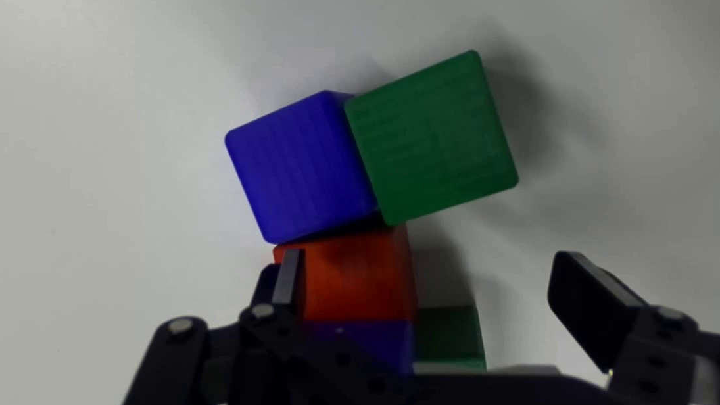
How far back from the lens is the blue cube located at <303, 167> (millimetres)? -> 173 mm
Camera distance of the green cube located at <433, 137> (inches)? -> 6.4 in
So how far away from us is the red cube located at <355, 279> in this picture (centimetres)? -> 17.8 cm
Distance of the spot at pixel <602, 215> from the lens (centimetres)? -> 20.5 cm
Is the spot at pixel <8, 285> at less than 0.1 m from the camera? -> No
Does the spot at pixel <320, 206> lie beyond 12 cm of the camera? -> Yes
